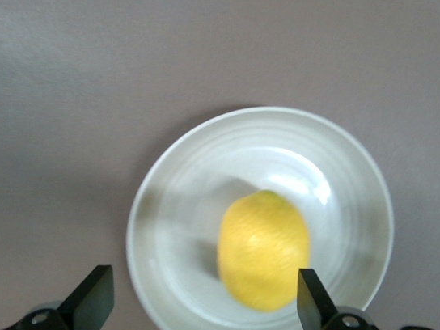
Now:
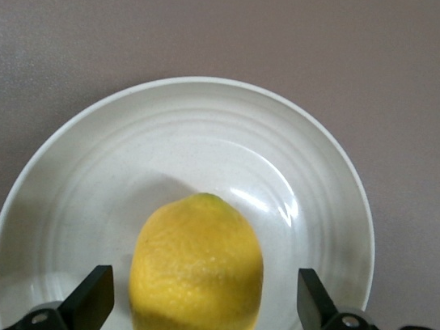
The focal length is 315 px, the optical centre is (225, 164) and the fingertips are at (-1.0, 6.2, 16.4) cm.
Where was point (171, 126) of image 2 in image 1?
[235, 140]
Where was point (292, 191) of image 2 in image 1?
[327, 182]
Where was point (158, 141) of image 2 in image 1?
[226, 152]
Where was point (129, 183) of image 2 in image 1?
[207, 183]
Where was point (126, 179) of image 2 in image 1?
[205, 181]
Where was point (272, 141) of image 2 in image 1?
[310, 146]
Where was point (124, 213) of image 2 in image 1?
[204, 205]
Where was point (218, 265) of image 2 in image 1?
[280, 238]
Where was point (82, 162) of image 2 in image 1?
[175, 171]
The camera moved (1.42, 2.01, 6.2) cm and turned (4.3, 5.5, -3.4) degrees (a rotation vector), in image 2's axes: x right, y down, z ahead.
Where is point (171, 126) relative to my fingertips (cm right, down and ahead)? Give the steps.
In image 1: (235, 140)
Lens distortion: small
Corrected for the turn = (235, 140) rotated by (-4.3, -5.5, 3.4) degrees = (205, 163)
Parallax in y = 163 - 126 = 37 px
Pixels from centre = 163 - 164 = -1 px
Depth = (focal length * move down - pixels from centre * move ahead) / parallax = (315 * 2.01 - (-1) * 6.2) / 37 = (633.15 - (-6.2)) / 37 = 639.35 / 37 = 17.3 cm
Right of the camera = (x - centre x) * depth / focal length = (171 - 225) * 17.3 / 315 = -3.0 cm
Down from the camera = (y - centre y) * depth / focal length = (126 - 164) * 17.3 / 315 = -2.1 cm
Offset = (right, down, depth) - fingertips = (-3.0, -2.1, 17.3) - (-1.0, 6.2, 16.4) = (-2.0, -8.3, 0.9) cm
Would closing now pinch that exact spot? no
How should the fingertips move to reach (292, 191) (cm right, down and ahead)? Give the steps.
In image 1: (327, 182)
Lens distortion: small
Corrected for the turn = (327, 182) rotated by (-4.3, -5.5, 3.4) degrees = (293, 210)
Parallax in y = 210 - 191 = 19 px
Pixels from centre = 210 - 164 = 46 px
Depth = (focal length * move down - pixels from centre * move ahead) / parallax = (315 * 2.01 - 46 * 6.2) / 19 = (633.15 - 285.2) / 19 = 347.95 / 19 = 18.3 cm
Right of the camera = (x - centre x) * depth / focal length = (292 - 225) * 18.3 / 315 = 3.9 cm
Down from the camera = (y - centre y) * depth / focal length = (191 - 164) * 18.3 / 315 = 1.6 cm
Offset = (right, down, depth) - fingertips = (3.9, 1.6, 18.3) - (-1.0, 6.2, 16.4) = (4.9, -4.6, 1.9) cm
Would closing now pinch that exact spot? no
